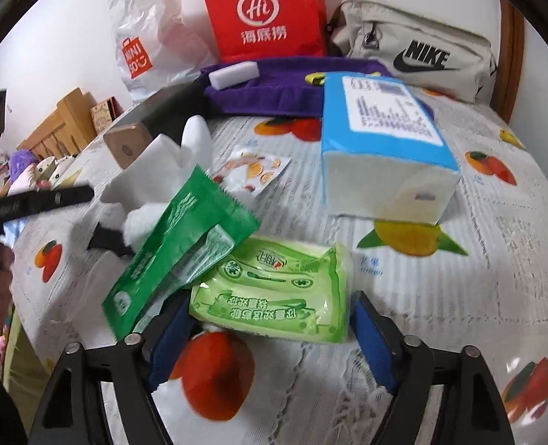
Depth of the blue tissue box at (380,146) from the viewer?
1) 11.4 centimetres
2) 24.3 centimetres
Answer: 1)
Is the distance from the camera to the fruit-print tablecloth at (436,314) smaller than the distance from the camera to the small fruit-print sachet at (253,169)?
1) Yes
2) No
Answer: 1)
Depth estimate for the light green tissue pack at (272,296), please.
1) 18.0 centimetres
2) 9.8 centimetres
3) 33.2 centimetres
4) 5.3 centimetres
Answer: 2)
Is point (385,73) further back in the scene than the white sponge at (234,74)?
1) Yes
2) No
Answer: 2)
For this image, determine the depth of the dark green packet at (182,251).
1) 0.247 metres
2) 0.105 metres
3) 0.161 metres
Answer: 2)
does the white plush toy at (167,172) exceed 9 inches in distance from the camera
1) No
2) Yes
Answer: 1)
